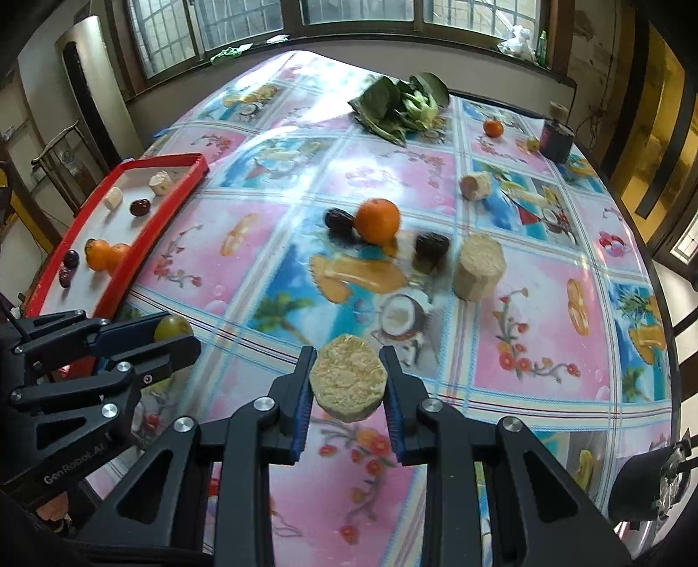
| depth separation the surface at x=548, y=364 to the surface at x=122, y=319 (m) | 0.04 |
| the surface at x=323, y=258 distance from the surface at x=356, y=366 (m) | 0.12 |
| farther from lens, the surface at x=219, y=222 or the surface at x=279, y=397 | surface at x=219, y=222 |
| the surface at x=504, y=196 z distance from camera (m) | 0.23 |
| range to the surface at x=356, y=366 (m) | 0.09 |
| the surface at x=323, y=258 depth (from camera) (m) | 0.20 |
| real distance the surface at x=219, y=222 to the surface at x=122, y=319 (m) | 0.14 |
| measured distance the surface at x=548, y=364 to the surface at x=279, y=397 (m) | 0.17 |
